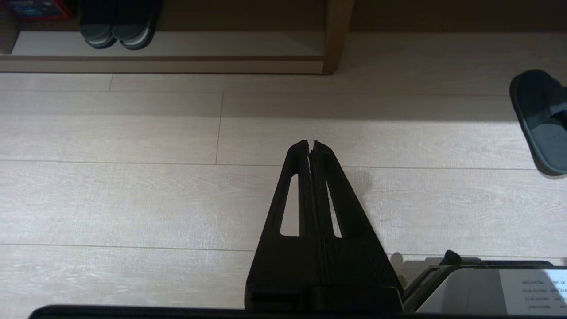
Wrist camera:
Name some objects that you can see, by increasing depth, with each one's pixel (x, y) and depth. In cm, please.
dark gray slipper: [539, 101], 67.9 cm
dark gray slipper: [135, 22], 69.2 cm
dark gray slipper: [96, 21], 69.4 cm

